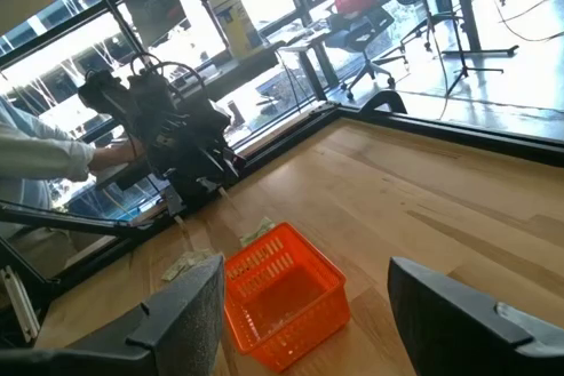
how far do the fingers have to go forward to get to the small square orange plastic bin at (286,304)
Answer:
~10 inches
